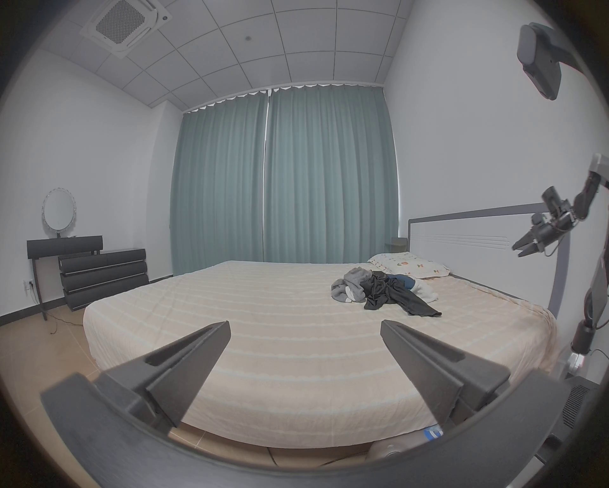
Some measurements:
nearest pick (pixel x=373, y=264, pixel x=403, y=295)	pixel x=403, y=295
pixel x=255, y=344 depth (from camera) (metres)	0.41
pixel x=189, y=260 z-depth (metres)	2.20
pixel x=340, y=161 depth (metres)	1.88
sensor-to-pixel x=301, y=199 distance (metres)	1.96
distance between pixel x=403, y=295 and pixel x=255, y=344 (metres)	0.62
